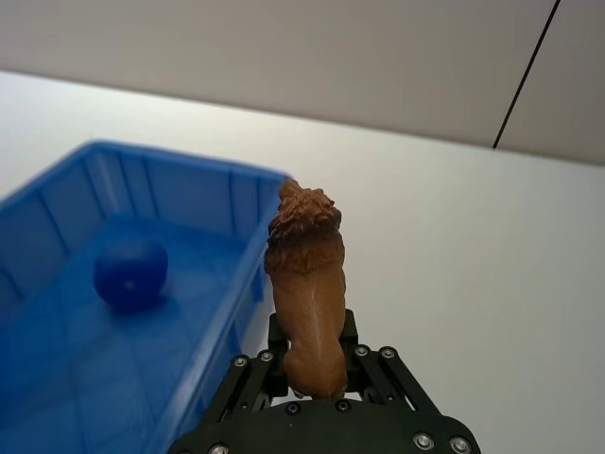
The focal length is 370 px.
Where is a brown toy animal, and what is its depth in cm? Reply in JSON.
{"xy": [305, 253], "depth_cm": 15.4}
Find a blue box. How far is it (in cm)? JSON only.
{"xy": [97, 380], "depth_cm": 22.9}
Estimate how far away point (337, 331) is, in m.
0.15
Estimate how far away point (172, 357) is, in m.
0.24
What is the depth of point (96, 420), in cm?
21.1
